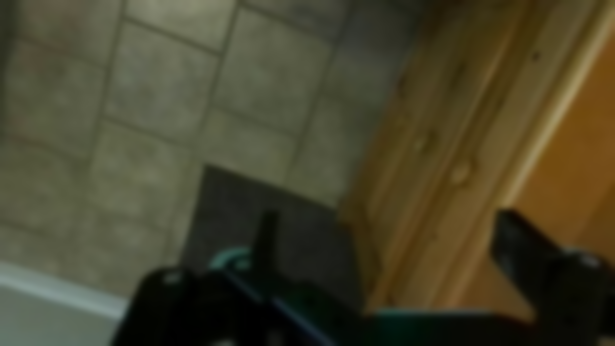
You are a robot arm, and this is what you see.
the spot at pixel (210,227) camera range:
1.3 m.
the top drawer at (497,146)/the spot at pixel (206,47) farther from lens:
The spot at pixel (206,47).
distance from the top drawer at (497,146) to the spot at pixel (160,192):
1.1 m.
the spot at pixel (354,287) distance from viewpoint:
1.3 m.
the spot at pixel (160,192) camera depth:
1.3 m.
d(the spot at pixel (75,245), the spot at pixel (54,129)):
0.4 m.
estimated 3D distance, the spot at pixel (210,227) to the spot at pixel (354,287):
0.5 m.
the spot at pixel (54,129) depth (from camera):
1.3 m.
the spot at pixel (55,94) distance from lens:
1.2 m.
